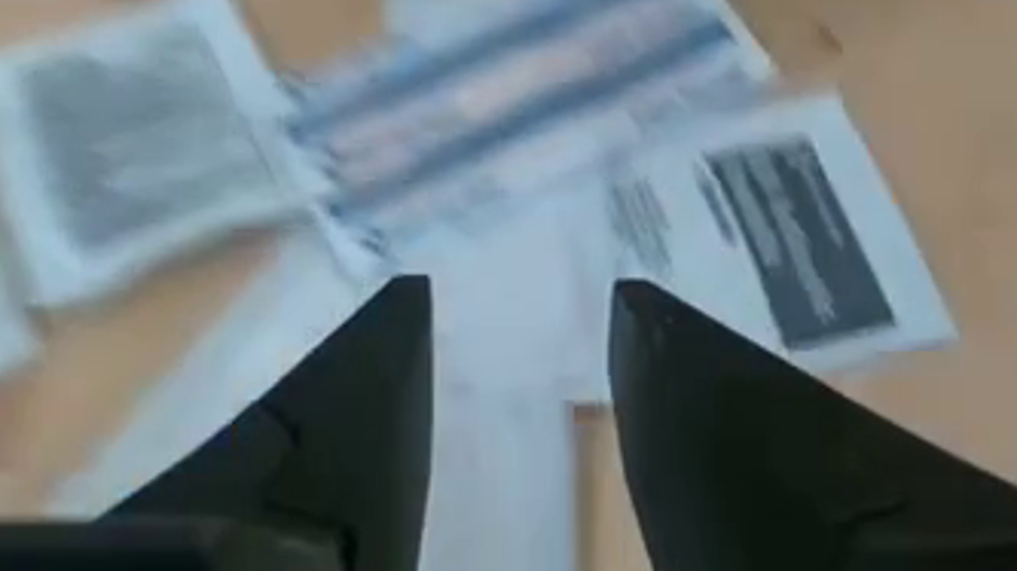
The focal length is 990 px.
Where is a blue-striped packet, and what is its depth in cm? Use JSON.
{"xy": [477, 114], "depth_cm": 18.3}
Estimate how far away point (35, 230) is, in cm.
17.1
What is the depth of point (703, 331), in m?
0.09
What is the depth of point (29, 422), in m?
0.16
